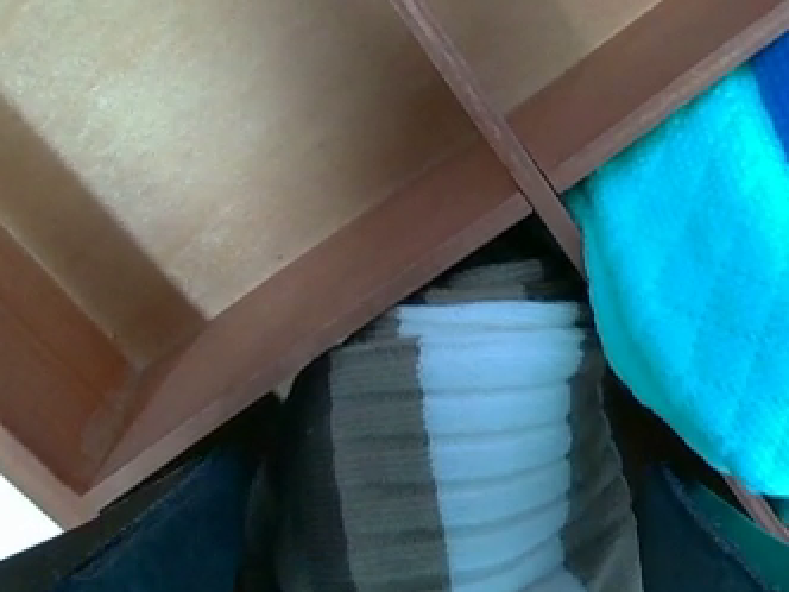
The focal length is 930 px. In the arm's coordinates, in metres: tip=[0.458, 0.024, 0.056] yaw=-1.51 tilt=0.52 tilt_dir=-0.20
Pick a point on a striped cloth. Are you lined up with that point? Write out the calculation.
Striped cloth: at (445, 545)
Where the gripper would land: (439, 478)
Error right in the image ≈ -0.001 m
Error up in the image ≈ -0.003 m
Image right, in the arm's axes = (cos(yaw), sin(yaw)) = (cos(-1.51), sin(-1.51)) = (0.061, -0.998)
Image up, in the arm's axes = (-sin(yaw), cos(yaw)) = (0.998, 0.061)
Move = error right · image right + error up · image up = -0.001 · (0.061, -0.998) + (-0.003) · (0.998, 0.061) = (-0.003, 0.001) m
Target = tip + move = (0.458, 0.024) + (-0.003, 0.001) = (0.455, 0.025) m
Length of the move = √((-0.003)² + 0.001²) = 0.003 m
Lined up (within 0.02 m)? 0.003 < 0.02, so yes
